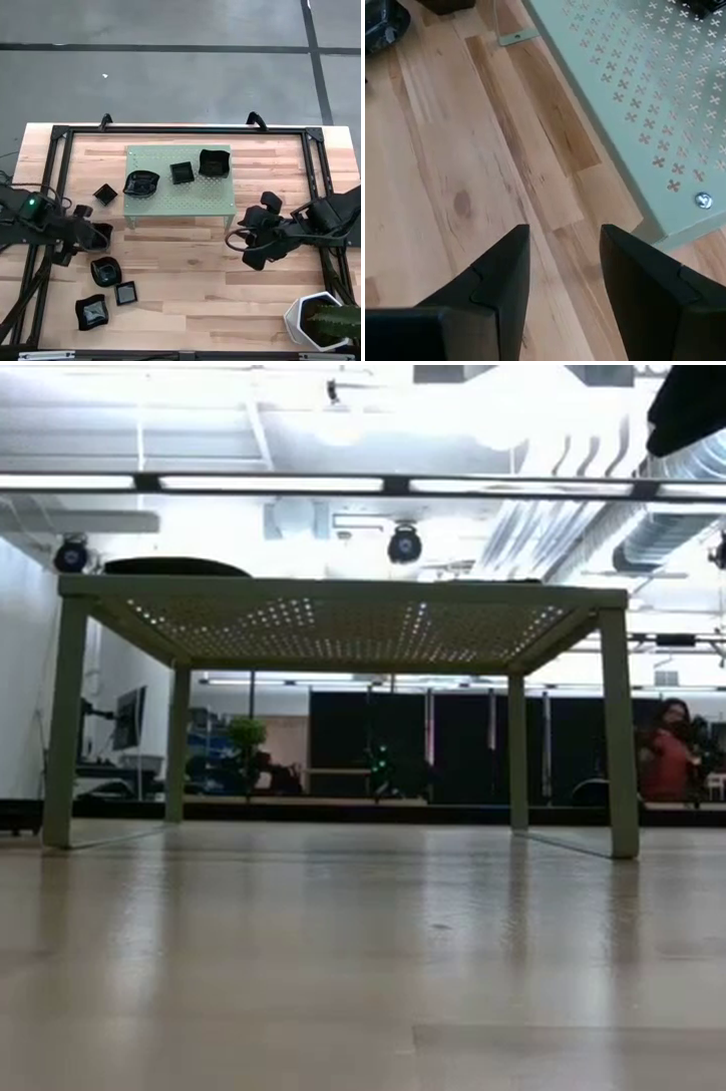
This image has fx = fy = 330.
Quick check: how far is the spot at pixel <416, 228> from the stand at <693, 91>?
27.0 centimetres.

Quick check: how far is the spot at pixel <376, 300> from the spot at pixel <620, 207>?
24.9 centimetres.

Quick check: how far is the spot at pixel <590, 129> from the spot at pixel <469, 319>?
34.0 centimetres.

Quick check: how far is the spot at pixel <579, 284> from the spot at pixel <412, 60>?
33.6 centimetres.

